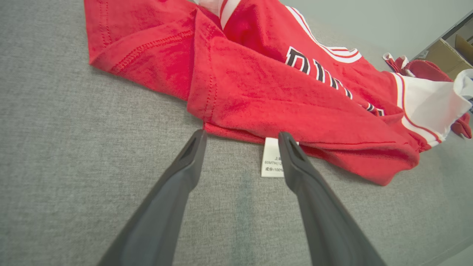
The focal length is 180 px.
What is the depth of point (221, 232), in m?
0.108
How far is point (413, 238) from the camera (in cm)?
16.0
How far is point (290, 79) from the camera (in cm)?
13.7
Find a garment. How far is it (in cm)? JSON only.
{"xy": [240, 61], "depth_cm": 13.3}
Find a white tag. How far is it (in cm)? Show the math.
Position in the image: (271, 165)
Edges: (272, 137), (272, 177)
Size in pixels = 177 - 137 = 40 px
True size ≈ 2.9 cm
Depth = focal length · true size / size in pixels = 180 · 2.9 / 40 = 13.1 cm
